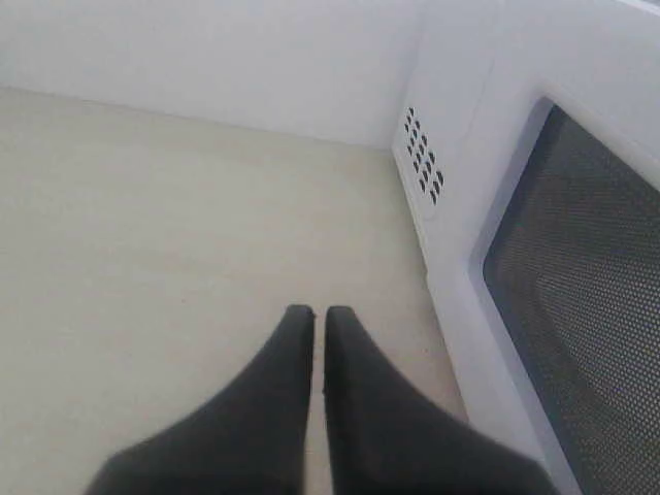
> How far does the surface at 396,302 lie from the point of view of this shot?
around 42.0 centimeters
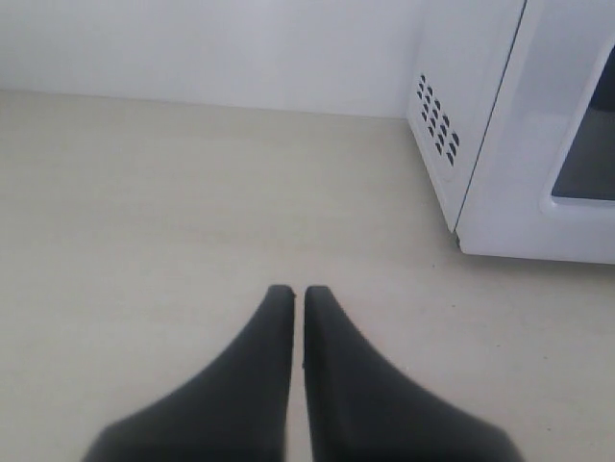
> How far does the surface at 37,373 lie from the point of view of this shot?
around 30.0 centimeters
